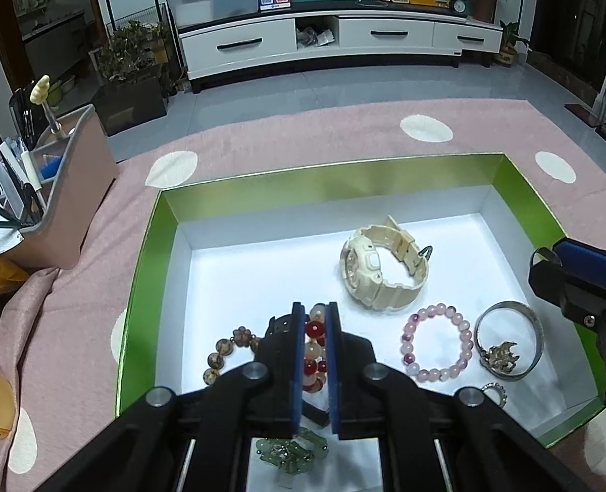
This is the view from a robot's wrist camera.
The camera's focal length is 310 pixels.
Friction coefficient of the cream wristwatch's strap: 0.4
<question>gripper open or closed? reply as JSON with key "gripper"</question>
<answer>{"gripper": "open"}</answer>
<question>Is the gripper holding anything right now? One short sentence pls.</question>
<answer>It doesn't appear to be holding anything; the fingers are just above the box of jewelry.</answer>
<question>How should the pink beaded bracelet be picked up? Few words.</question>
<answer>Gently pinch the beads, don't stretch it.</answer>
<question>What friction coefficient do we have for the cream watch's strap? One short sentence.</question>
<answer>The cream watch's strap has a friction coefficient of 0.4.</answer>
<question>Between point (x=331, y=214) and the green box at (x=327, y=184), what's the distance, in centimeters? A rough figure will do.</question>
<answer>Roughly 3cm in a straight line.</answer>
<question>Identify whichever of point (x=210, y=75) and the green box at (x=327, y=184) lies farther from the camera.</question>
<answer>I'd go with point (x=210, y=75).</answer>
